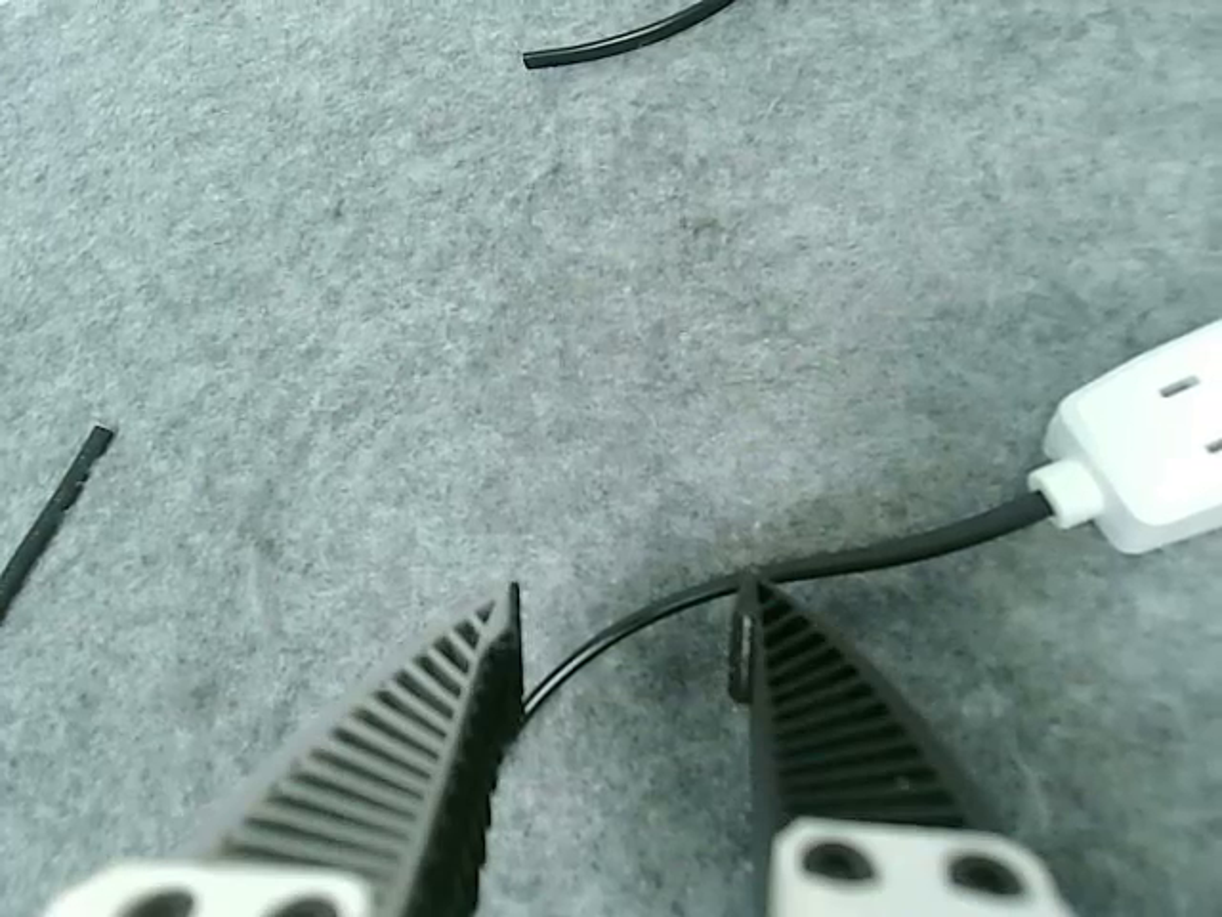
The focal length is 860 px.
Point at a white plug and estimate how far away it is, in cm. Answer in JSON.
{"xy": [1135, 438], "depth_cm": 14.5}
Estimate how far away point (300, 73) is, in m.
0.278
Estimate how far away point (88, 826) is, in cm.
18.7
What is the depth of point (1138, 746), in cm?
14.3
